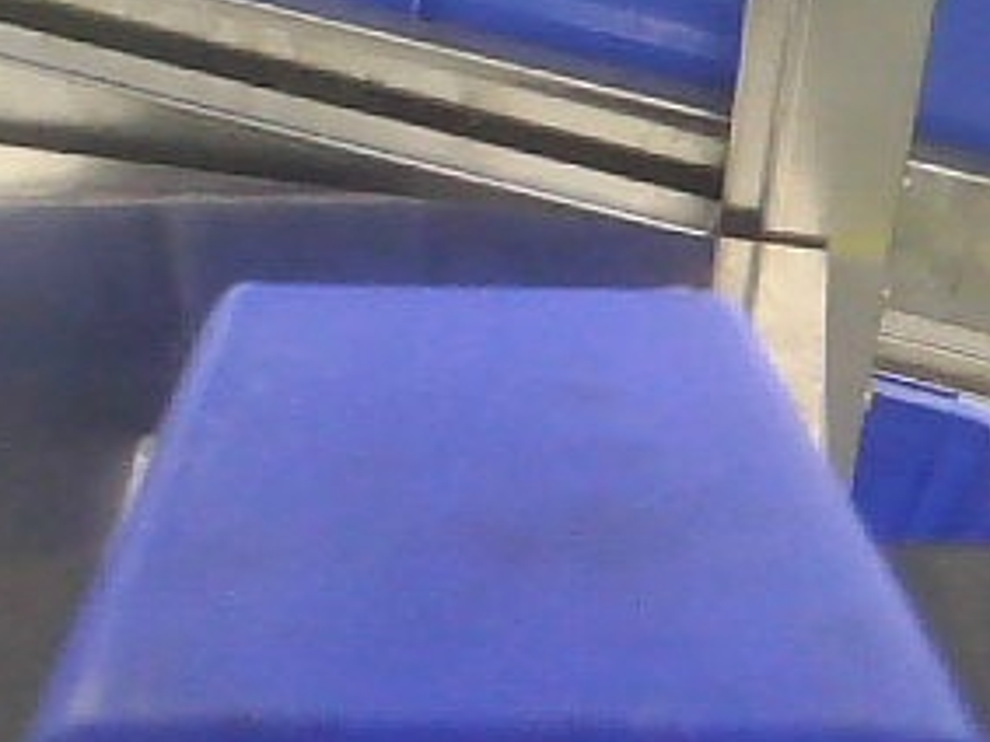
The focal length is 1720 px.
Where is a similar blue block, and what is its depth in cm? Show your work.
Location: (505, 736)
Endpoints: (50, 691), (953, 691)
Span in the image = 953 - 50 = 903 px
True span ~ 4.0 cm
Distance from the camera = focal length * true span / span in the image = 1720 * 4.0 / 903 = 7.6 cm
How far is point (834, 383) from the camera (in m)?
0.640
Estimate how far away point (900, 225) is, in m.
0.670
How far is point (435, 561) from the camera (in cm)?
8.7
